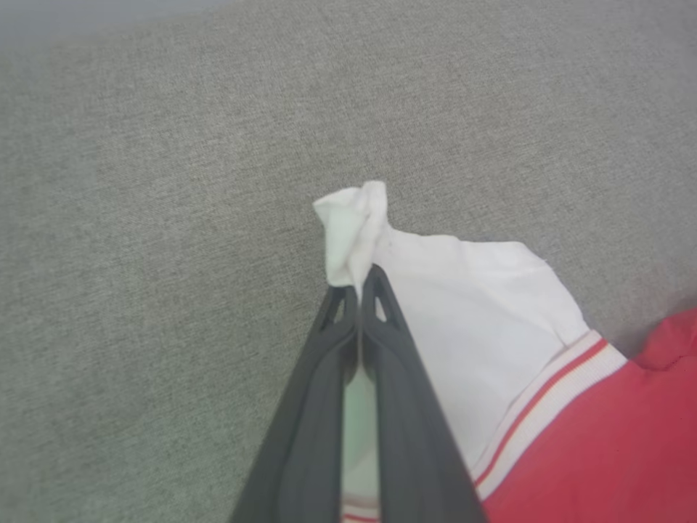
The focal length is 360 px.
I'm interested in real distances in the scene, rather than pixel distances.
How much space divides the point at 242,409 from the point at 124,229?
0.309ft

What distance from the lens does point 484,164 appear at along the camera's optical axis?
0.190m

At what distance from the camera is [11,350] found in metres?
0.145

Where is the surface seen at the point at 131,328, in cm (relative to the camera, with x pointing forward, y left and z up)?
(15.1, 8.9, -2.8)

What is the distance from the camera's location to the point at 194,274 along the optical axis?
0.524 ft

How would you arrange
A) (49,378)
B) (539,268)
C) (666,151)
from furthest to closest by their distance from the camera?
1. (666,151)
2. (539,268)
3. (49,378)

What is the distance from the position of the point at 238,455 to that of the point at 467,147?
18.4cm

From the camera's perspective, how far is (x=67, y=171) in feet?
0.552

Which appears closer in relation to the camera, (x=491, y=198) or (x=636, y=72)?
(x=491, y=198)

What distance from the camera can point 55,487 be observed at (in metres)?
0.135

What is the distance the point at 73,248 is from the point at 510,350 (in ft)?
0.648

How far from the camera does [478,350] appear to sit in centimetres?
15.8

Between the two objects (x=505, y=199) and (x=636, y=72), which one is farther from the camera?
(x=636, y=72)

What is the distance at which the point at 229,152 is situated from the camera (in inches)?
7.01

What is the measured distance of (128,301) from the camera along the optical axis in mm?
154

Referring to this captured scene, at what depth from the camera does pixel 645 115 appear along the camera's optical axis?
21.6 cm

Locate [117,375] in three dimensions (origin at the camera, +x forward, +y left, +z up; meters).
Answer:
(0.146, 0.092, -0.046)

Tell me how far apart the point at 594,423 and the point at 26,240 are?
26.7 cm

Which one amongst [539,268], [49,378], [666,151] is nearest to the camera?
[49,378]

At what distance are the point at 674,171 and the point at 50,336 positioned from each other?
1.135 ft

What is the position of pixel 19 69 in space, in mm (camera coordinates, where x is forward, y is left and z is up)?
(185, 173, 101)

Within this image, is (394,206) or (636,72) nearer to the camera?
(394,206)

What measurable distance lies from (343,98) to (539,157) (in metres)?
0.117
